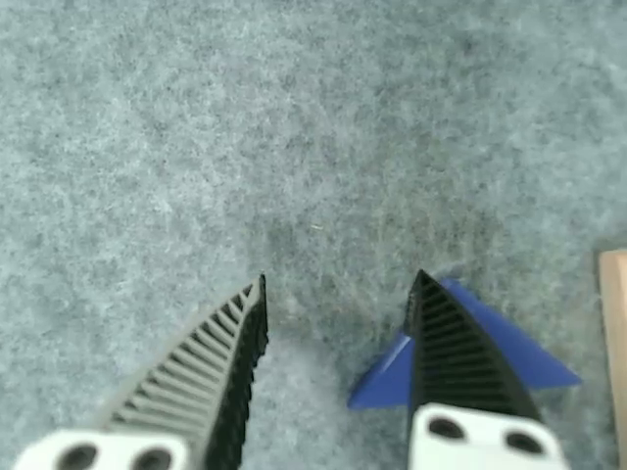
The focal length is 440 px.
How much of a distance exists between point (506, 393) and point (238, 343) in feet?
0.18

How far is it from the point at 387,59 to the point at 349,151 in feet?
0.10

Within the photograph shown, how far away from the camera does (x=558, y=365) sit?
0.13m

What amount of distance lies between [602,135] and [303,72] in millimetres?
96

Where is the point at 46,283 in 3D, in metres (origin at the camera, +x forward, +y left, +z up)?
(0.135, 0.081, -0.015)

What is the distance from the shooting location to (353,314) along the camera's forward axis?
137 mm

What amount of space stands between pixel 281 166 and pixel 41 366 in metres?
0.10

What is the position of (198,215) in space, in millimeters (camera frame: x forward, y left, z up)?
(137, 35, 5)

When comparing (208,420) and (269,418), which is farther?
(269,418)

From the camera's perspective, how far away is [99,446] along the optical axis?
69 millimetres

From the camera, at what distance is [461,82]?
13.9 cm

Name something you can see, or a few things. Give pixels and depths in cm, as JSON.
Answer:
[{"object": "dark blue triangle", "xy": [529, 358], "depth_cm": 12.7}]

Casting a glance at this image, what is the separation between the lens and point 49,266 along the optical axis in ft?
0.44

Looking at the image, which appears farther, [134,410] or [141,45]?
[141,45]

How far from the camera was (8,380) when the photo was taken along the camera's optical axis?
134 mm

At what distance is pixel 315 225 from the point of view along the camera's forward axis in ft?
0.45

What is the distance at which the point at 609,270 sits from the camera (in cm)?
13.8
